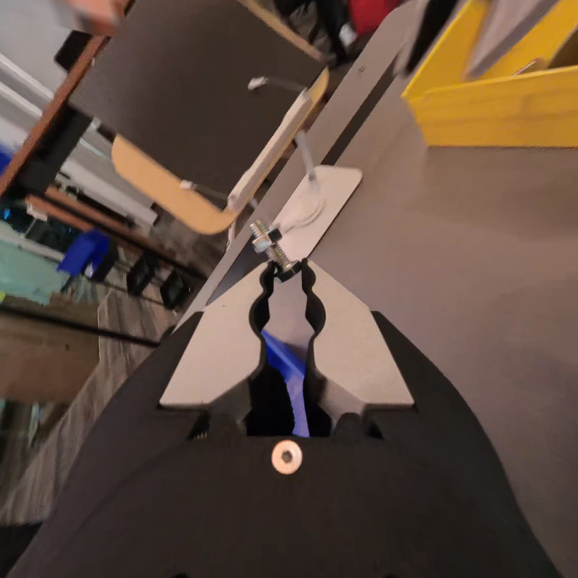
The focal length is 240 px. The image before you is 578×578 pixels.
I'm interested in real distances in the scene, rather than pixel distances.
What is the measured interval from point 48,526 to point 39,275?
5524 mm

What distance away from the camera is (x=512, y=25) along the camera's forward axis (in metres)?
0.08

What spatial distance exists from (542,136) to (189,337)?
0.45 m

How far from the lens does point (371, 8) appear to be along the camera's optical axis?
6.373ft

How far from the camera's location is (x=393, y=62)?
566 millimetres

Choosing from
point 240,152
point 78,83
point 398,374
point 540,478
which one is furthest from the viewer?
point 78,83

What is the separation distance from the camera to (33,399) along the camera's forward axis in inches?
100.43

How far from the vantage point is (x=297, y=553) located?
0.04 m

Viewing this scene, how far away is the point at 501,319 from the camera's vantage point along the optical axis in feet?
0.87

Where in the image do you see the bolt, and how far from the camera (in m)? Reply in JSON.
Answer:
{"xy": [270, 250], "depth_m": 0.139}

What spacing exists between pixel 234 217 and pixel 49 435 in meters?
4.11

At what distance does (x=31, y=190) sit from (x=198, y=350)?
1717 mm

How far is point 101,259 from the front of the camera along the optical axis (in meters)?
1.67

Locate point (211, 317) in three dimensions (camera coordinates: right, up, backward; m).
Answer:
(-0.029, -0.011, -0.091)

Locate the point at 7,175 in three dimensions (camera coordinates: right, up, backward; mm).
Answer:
(-1246, 500, -1072)

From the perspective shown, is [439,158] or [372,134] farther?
[372,134]

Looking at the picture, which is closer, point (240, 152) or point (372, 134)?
point (240, 152)

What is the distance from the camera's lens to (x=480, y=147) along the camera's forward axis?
0.36 meters
